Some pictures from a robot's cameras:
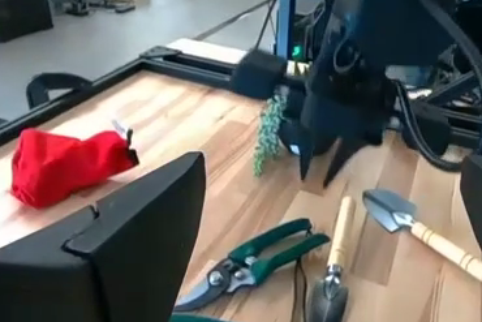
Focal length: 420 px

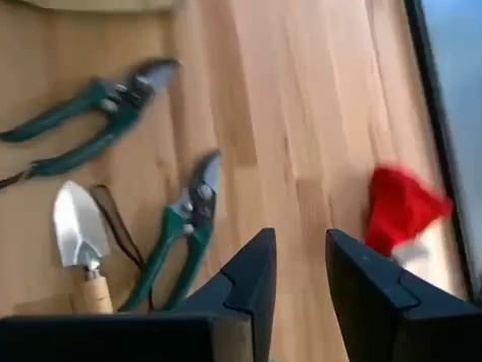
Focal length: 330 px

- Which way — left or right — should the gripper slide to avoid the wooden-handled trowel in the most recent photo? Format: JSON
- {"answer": "right"}
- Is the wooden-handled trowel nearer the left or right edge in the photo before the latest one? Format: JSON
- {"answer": "right"}
